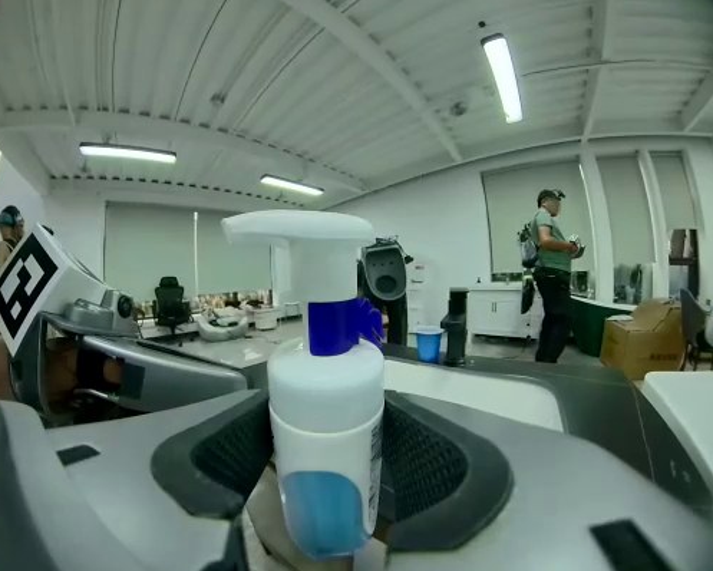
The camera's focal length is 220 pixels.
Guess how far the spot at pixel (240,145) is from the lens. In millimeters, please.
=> 2249 mm.
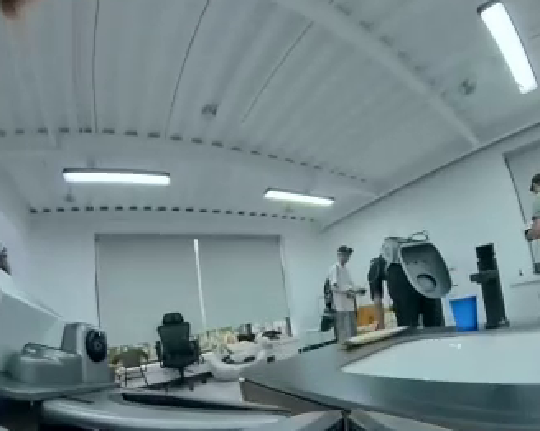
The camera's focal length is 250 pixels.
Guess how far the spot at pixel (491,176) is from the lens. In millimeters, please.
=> 2692 mm.
